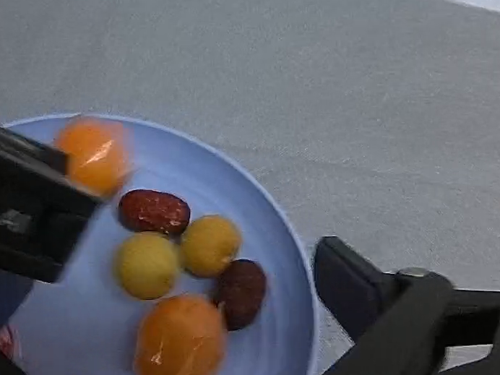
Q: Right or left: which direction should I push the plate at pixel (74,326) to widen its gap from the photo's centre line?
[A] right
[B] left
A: [B]
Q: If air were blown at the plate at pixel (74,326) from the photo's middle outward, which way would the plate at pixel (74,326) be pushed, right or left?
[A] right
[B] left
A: [B]
